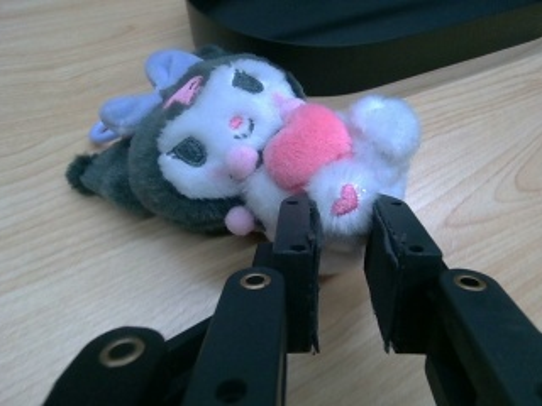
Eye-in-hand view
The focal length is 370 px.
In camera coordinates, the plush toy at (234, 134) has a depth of 3.9 inches.
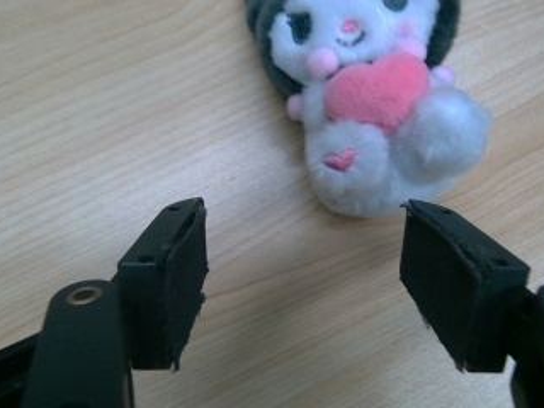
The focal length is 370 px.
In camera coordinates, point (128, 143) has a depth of 6.2 inches.
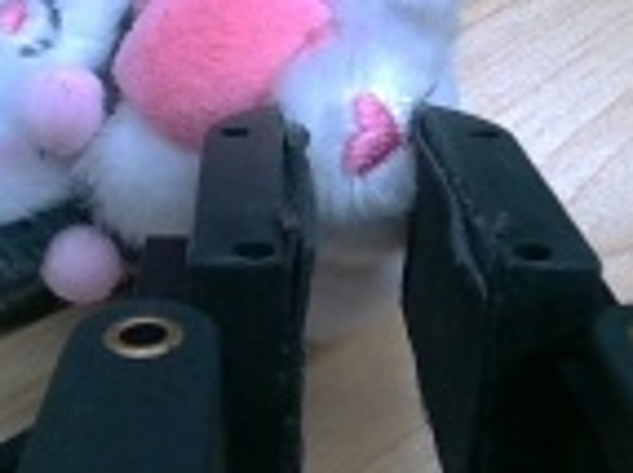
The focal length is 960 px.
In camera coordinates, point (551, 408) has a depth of 3.1 inches.
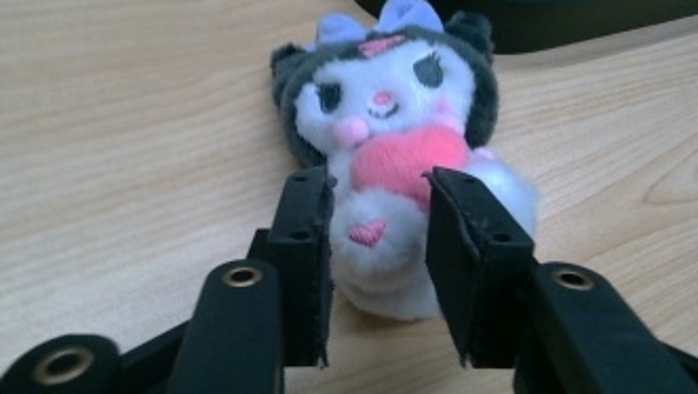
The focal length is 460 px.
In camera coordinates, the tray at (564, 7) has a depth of 8.6 inches.
